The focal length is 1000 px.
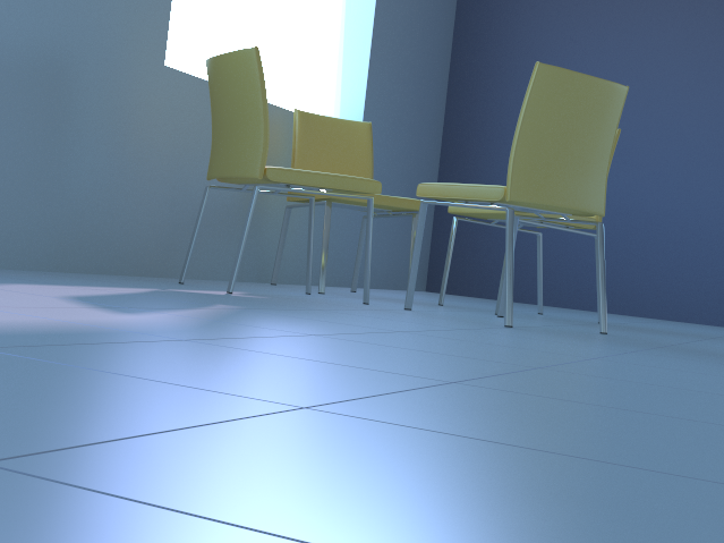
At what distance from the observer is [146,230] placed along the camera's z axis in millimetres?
3383

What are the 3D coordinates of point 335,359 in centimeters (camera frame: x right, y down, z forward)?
(-3, 11, 131)

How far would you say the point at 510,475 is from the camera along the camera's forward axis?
67cm

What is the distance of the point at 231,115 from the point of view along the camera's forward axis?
2.96 metres

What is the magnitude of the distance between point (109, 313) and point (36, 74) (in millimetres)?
1442

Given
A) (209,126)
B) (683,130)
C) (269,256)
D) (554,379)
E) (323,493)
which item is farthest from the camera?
(683,130)

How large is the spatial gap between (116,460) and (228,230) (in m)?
3.24

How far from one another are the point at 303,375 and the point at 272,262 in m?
3.03

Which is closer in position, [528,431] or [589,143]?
[528,431]

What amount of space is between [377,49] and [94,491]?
4395 millimetres

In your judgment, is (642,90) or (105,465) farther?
(642,90)

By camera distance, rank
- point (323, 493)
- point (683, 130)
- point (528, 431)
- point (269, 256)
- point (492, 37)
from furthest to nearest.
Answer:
point (492, 37), point (683, 130), point (269, 256), point (528, 431), point (323, 493)

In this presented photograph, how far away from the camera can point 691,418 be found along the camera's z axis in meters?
1.08

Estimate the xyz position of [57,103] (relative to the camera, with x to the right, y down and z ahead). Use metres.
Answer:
(-0.89, -0.49, 2.96)

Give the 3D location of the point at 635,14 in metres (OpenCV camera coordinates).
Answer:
(1.41, -1.33, 5.11)

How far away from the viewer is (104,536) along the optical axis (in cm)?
45

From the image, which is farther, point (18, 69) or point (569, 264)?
point (569, 264)

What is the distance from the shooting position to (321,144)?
13.0ft

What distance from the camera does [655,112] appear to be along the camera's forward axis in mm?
5045

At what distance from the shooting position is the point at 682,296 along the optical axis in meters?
4.95

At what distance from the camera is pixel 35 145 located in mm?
2905

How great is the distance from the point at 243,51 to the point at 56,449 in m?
2.37

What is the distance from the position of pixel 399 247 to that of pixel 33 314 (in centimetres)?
376
